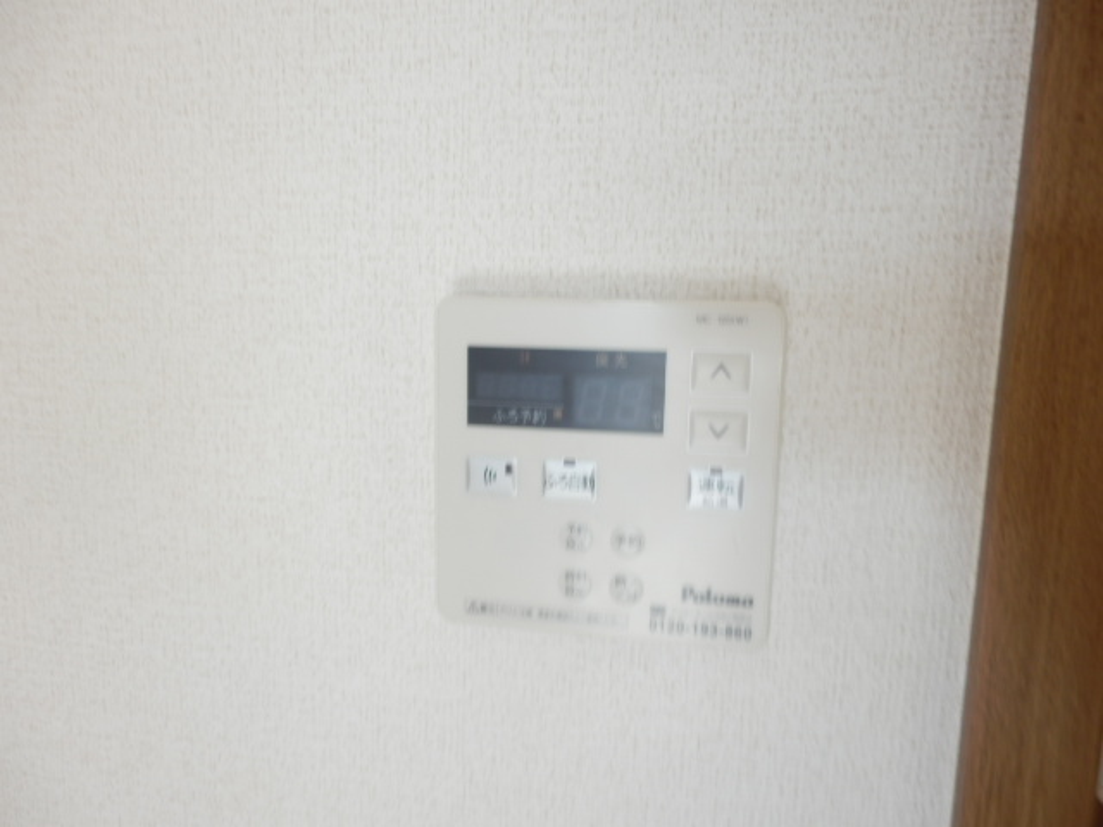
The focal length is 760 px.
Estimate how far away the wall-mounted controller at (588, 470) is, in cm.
27.8
